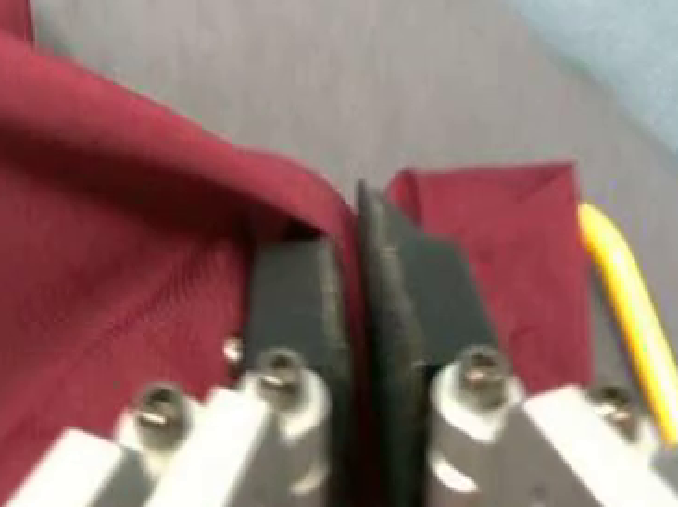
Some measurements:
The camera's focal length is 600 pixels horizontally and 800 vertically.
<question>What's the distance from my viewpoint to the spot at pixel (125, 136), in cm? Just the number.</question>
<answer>14.0</answer>
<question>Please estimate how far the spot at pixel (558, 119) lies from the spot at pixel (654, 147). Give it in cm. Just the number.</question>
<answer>6.2</answer>
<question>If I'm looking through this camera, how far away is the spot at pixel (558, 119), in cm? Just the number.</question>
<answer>29.5</answer>
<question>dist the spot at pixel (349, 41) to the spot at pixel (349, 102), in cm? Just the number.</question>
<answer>2.8</answer>
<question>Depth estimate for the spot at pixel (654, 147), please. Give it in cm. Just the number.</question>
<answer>32.0</answer>
